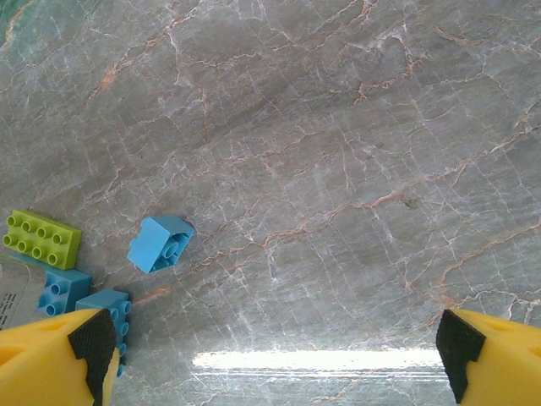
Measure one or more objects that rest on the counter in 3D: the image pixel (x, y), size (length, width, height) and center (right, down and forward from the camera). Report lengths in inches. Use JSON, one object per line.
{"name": "blue toy brick", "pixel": [161, 241], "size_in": [1.4, 0.9, 1.2], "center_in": [-2.8, 1.0, 8.8]}

